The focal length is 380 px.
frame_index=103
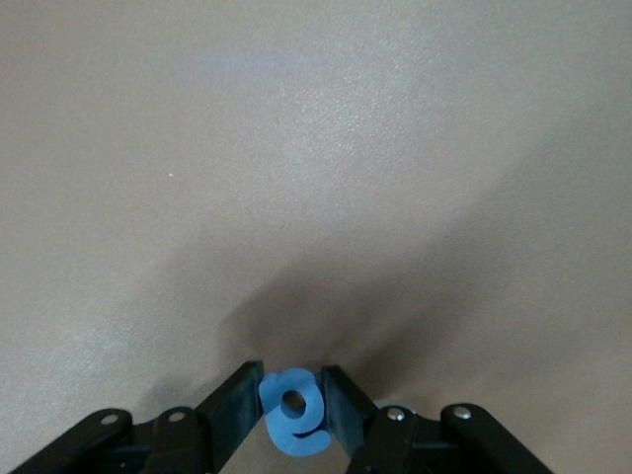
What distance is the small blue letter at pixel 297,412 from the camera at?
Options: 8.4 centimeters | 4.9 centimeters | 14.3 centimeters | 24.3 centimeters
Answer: 14.3 centimeters
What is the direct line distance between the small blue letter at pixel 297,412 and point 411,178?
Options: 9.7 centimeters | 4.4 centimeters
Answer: 9.7 centimeters
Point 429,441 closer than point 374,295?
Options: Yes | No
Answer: Yes
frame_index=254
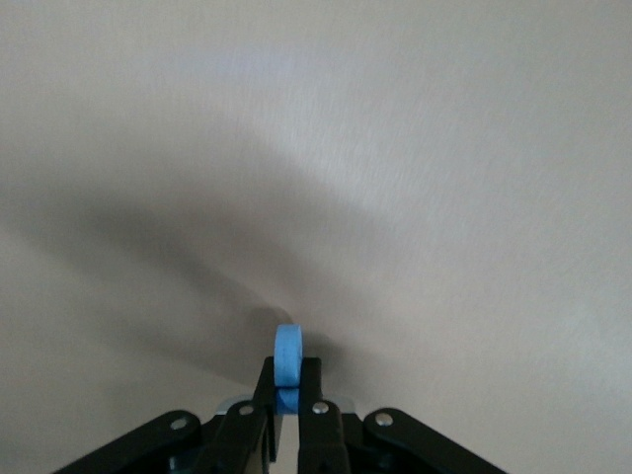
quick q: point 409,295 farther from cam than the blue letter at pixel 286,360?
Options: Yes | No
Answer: Yes
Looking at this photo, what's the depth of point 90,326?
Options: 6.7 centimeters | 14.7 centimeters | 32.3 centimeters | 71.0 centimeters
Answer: 14.7 centimeters
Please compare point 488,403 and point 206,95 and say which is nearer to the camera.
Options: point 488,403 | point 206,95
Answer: point 206,95
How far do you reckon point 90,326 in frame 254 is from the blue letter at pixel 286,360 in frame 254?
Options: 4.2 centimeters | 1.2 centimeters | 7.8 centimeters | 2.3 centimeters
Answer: 7.8 centimeters
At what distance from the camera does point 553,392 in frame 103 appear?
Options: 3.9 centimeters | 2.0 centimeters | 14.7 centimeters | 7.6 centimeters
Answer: 14.7 centimeters
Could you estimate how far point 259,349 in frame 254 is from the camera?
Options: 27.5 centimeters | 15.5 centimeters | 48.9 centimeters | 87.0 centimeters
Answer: 15.5 centimeters
